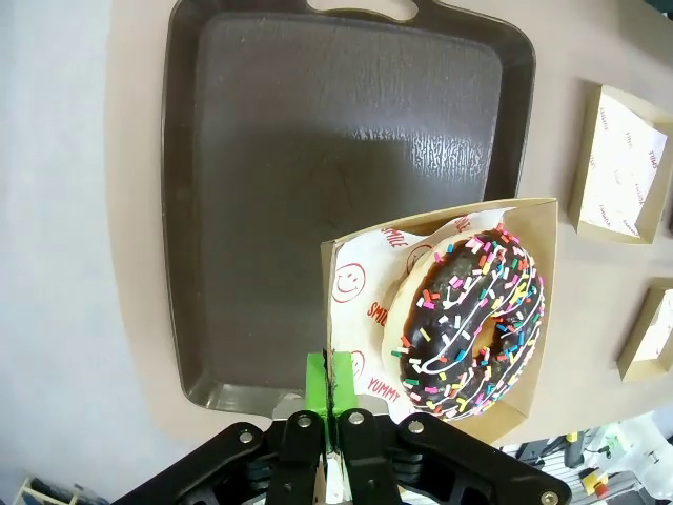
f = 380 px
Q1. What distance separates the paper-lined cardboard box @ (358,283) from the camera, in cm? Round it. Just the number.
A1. 15

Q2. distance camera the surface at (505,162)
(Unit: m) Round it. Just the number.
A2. 0.29

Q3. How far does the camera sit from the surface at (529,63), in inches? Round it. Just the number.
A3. 10

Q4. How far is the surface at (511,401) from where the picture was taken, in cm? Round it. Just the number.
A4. 21

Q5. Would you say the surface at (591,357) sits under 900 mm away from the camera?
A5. yes

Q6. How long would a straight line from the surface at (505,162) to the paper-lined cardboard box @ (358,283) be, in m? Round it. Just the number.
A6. 0.22

